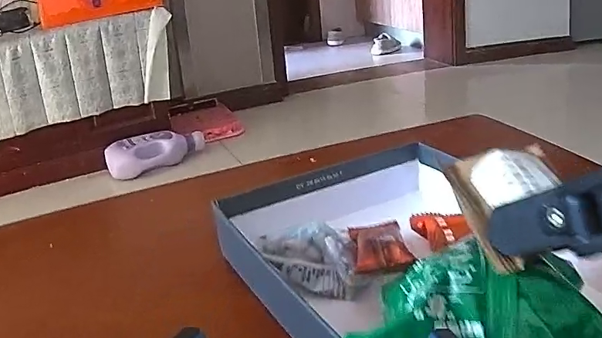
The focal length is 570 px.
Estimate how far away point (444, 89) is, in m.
2.457
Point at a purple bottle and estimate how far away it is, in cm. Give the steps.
Location: (136, 155)
Edge pixels: (107, 165), (202, 134)
Size in pixels = √((202 - 107)² + (165 - 134)²) = 100 px
Real size ≈ 33.7 cm
Distance from the camera = focal length × real size / size in pixels = 570 × 33.7 / 100 = 192.1 cm
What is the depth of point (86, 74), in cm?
171.5
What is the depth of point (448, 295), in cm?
20.9
